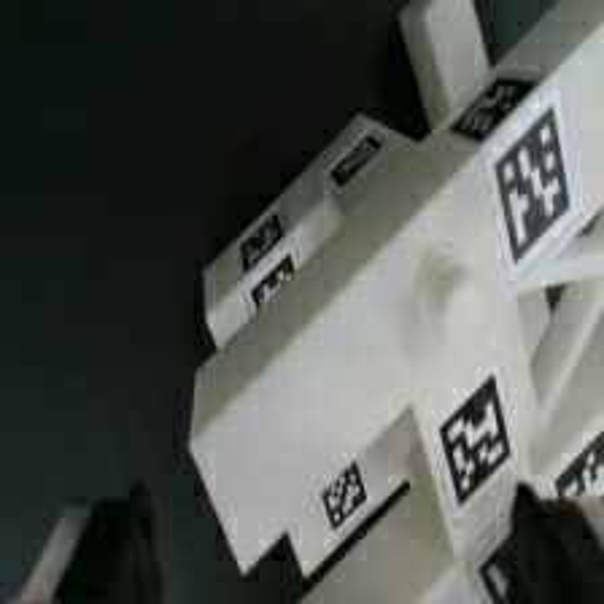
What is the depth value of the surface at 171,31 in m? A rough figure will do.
0.19 m
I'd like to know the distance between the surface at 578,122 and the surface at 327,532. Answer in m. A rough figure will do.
0.15 m
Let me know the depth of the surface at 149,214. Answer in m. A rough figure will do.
0.20 m
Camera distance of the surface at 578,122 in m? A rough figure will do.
0.13 m
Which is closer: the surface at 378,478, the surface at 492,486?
the surface at 492,486
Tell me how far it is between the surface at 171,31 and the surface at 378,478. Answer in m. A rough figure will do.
0.16 m
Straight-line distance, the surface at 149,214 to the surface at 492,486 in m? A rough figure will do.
0.16 m
